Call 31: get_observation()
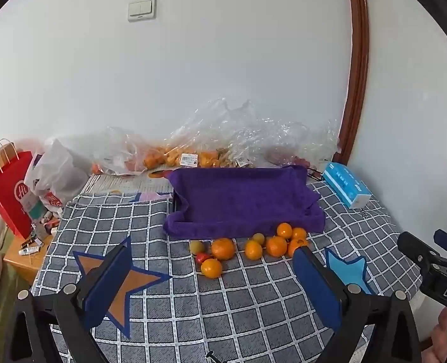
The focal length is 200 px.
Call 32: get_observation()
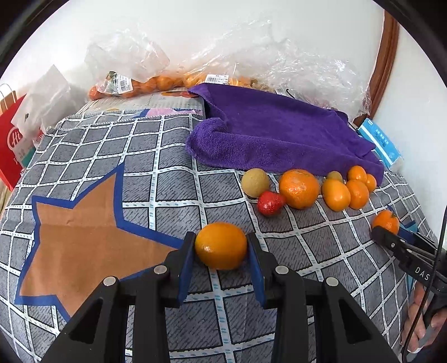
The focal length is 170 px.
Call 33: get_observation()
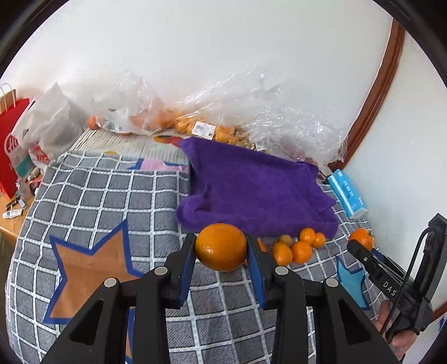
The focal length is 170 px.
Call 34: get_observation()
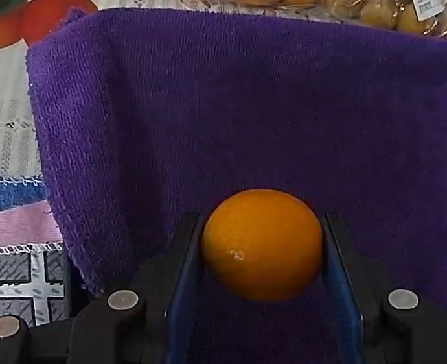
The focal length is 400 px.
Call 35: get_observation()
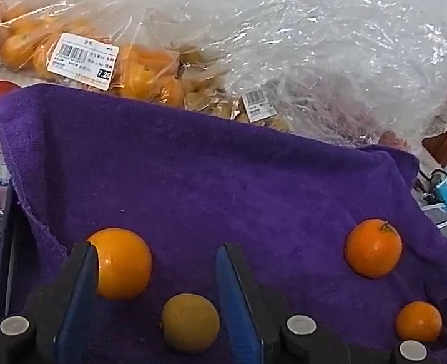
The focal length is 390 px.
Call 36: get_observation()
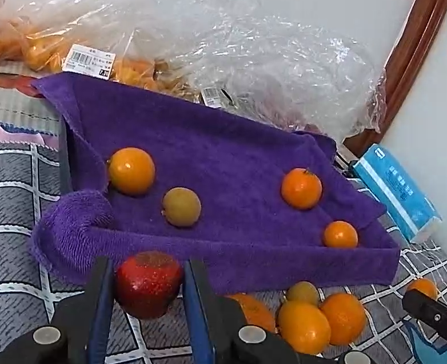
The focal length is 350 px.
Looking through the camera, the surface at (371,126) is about 62.6 centimeters away.
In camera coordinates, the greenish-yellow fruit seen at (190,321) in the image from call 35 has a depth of 16.0 centimeters.
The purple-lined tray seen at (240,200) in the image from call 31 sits 46.2 centimeters from the camera.
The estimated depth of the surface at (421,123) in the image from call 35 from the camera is 49.7 centimeters.
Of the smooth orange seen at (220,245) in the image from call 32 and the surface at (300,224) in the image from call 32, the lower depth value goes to the smooth orange seen at (220,245) in the image from call 32.
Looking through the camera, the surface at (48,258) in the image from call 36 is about 15.6 centimeters away.
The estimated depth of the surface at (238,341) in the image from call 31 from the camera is 19.9 centimeters.
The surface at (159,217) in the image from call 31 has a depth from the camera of 38.5 centimeters.
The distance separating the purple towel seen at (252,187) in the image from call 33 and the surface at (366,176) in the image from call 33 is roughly 59.2 centimeters.
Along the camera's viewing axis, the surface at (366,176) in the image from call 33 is 53.5 centimeters out.
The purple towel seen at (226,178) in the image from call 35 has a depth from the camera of 28.6 centimeters.
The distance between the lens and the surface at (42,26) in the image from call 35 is 27.4 centimeters.
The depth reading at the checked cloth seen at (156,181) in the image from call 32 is 14.9 centimeters.
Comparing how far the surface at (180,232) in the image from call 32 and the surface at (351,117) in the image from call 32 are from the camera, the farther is the surface at (351,117) in the image from call 32.
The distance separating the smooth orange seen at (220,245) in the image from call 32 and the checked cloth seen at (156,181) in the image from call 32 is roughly 8.8 centimeters.
